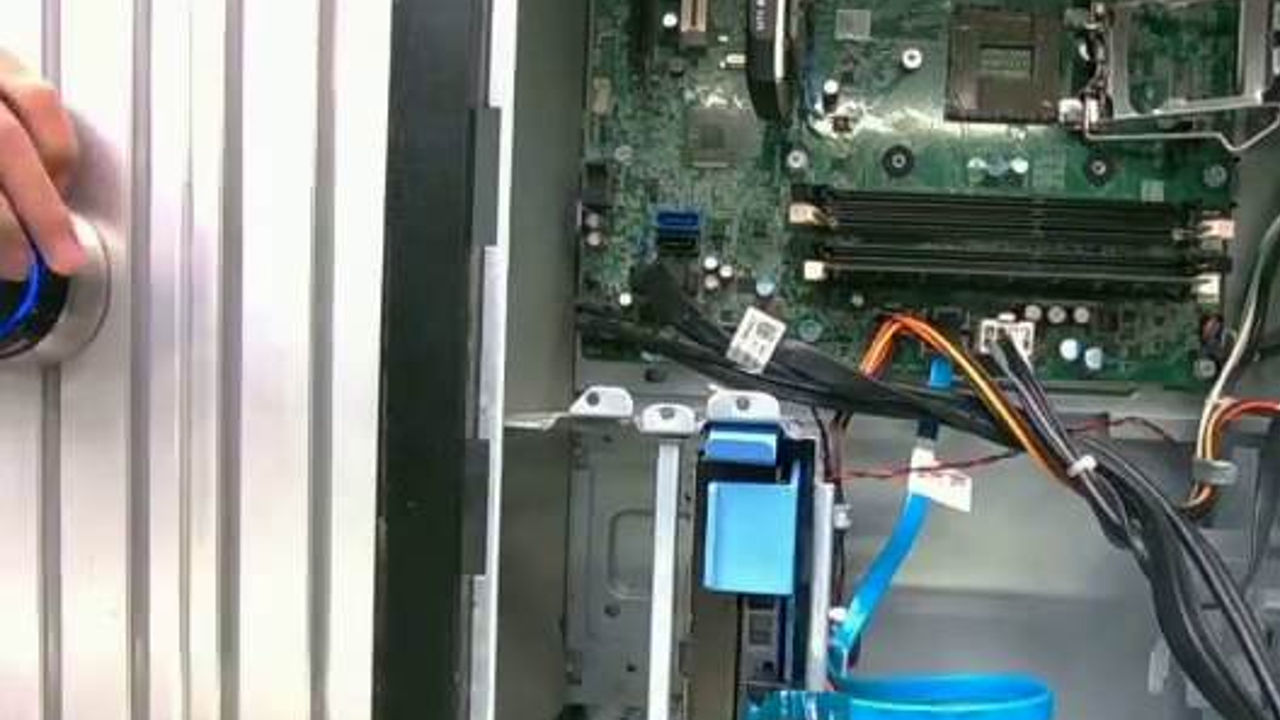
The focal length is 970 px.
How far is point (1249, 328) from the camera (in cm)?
35.4
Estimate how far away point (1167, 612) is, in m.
0.270
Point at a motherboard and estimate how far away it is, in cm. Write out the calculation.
Location: (849, 54)
Endpoints: (591, 77), (1191, 112)
Apparent size = sqrt((1191 - 591)^2 + (112 - 77)^2) = 601 px
Real size ≈ 22.1 cm
Distance from the camera = focal length * real size / apparent size = 970 * 22.1 / 601 = 35.7 cm
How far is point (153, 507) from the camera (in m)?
0.407
